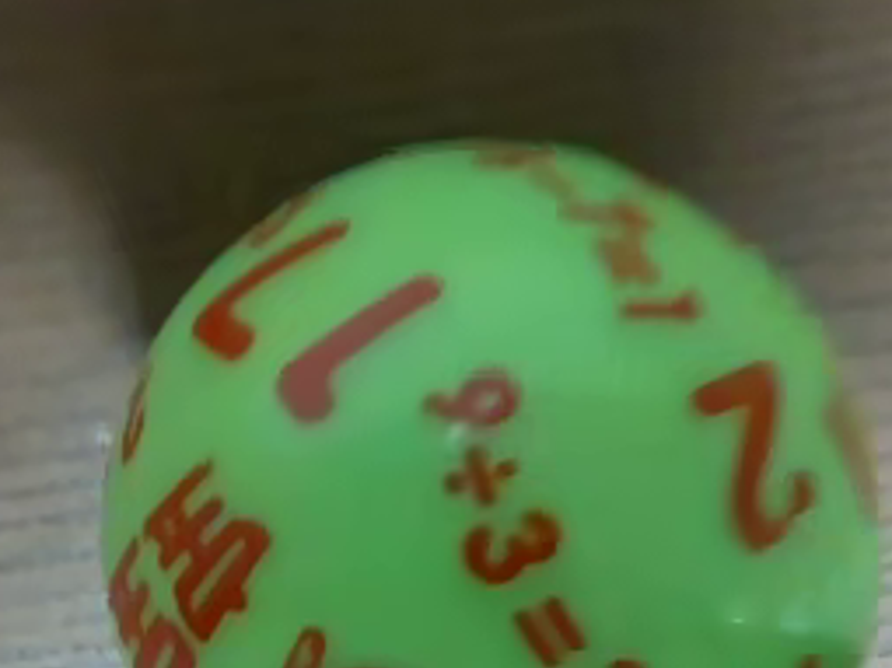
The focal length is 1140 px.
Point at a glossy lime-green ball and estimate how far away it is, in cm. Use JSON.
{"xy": [494, 536], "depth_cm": 7.2}
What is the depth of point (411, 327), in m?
0.078
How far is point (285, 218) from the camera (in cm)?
9.5
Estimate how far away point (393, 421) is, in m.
0.075
